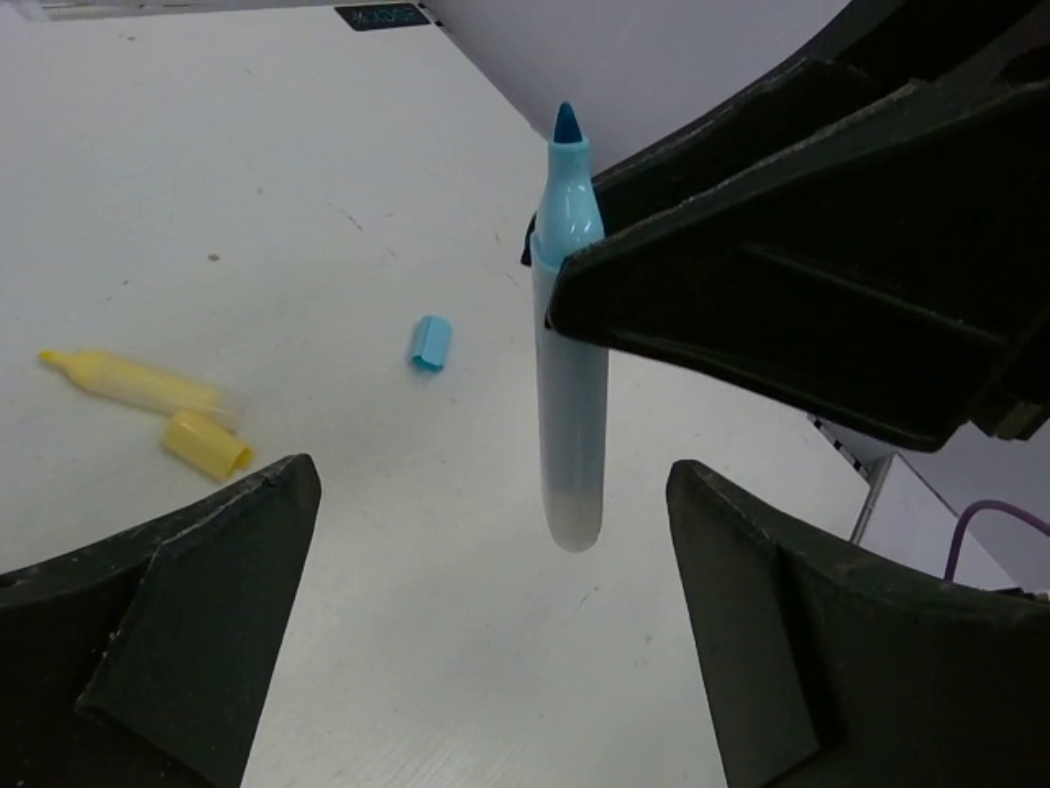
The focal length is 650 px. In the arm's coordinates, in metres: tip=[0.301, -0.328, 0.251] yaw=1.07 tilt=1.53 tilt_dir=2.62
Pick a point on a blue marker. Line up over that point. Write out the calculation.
Blue marker: pixel (570, 368)
Going straight down, the gripper lands at: (281, 683)
Gap right in the image ≈ 0.002 m
Gap up in the image ≈ 0.007 m
Image right, in the arm's axes = (cos(yaw), sin(yaw)) = (cos(1.07), sin(1.07)) = (0.480, 0.877)
Image up, in the arm's axes = (-sin(yaw), cos(yaw)) = (-0.877, 0.480)
Move = gap right × image right + gap up × image up = 0.002 × (0.480, 0.877) + 0.007 × (-0.877, 0.480) = (-0.005, 0.005) m
New position = tip + move = (0.301, -0.328) + (-0.005, 0.005) = (0.296, -0.323) m
Length of the move = √((-0.005)² + 0.005²) = 0.007 m
Lined up before moving (within 0.02 m)? 0.007 < 0.02, so yes
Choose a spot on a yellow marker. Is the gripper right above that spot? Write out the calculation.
Yellow marker: pixel (104, 373)
Going straight down, the gripper lands at: (281, 683)
Gap right in the image ≈ -0.125 m
Gap up in the image ≈ 0.135 m
Image right, in the arm's axes = (cos(yaw), sin(yaw)) = (cos(1.07), sin(1.07)) = (0.480, 0.877)
Image up, in the arm's axes = (-sin(yaw), cos(yaw)) = (-0.877, 0.480)
Move = gap right × image right + gap up × image up = -0.125 × (0.480, 0.877) + 0.135 × (-0.877, 0.480) = (-0.178, -0.045) m
New position = tip + move = (0.301, -0.328) + (-0.178, -0.045) = (0.123, -0.373) m
Length of the move = √((-0.178)² + (-0.045)²) = 0.184 m
Lined up (within 0.02 m)? 0.184 ≥ 0.02, so no
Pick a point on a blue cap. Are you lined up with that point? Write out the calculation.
Blue cap: pixel (432, 343)
Going straight down, the gripper lands at: (281, 683)
Gap right in the image ≈ 0.050 m
Gap up in the image ≈ 0.221 m
Image right, in the arm's axes = (cos(yaw), sin(yaw)) = (cos(1.07), sin(1.07)) = (0.480, 0.877)
Image up, in the arm's axes = (-sin(yaw), cos(yaw)) = (-0.877, 0.480)
Move = gap right × image right + gap up × image up = 0.050 × (0.480, 0.877) + 0.221 × (-0.877, 0.480) = (-0.170, 0.150) m
New position = tip + move = (0.301, -0.328) + (-0.170, 0.150) = (0.131, -0.178) m
Length of the move = √((-0.170)² + 0.150²) = 0.227 m
Lined up (within 0.02 m)? 0.227 ≥ 0.02, so no
